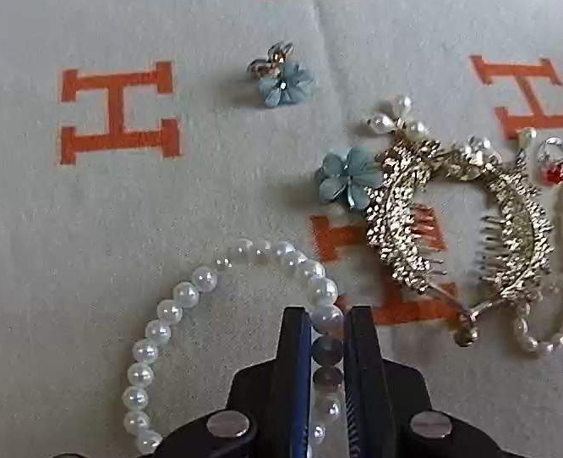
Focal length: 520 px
> Determine whether the spot at pixel (243, 127) or the spot at pixel (50, 352) is closer to the camera.
It's the spot at pixel (50, 352).
> Give me the direct distance from the spot at pixel (467, 15) to the spot at pixel (178, 30). [millimeters]
About 135 mm.
> So how far is the spot at pixel (50, 352) from the spot at pixel (243, 127)? [millimeters]
Around 105 mm.
